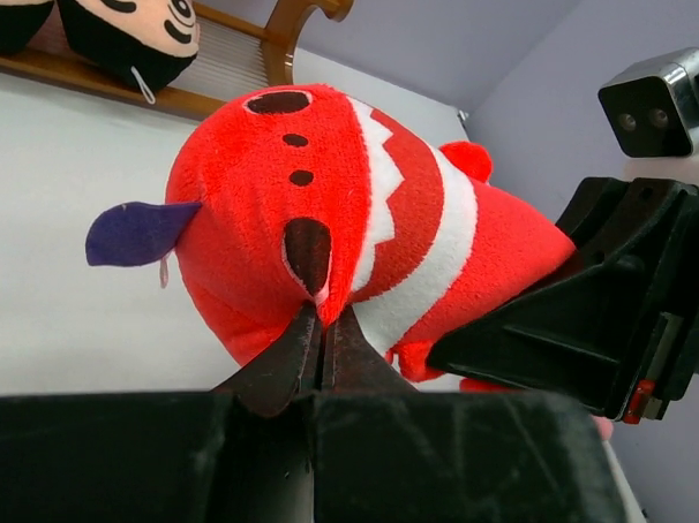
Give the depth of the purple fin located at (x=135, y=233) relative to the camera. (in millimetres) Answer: Around 138 millimetres.
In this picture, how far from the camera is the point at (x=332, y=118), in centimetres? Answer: Around 15.4 centimetres.
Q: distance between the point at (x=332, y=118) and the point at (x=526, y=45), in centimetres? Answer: Around 76.0 centimetres.
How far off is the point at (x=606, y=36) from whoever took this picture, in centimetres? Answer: Around 67.8 centimetres.
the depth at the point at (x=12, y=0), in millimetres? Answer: Around 325 millimetres.
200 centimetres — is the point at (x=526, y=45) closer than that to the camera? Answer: Yes.
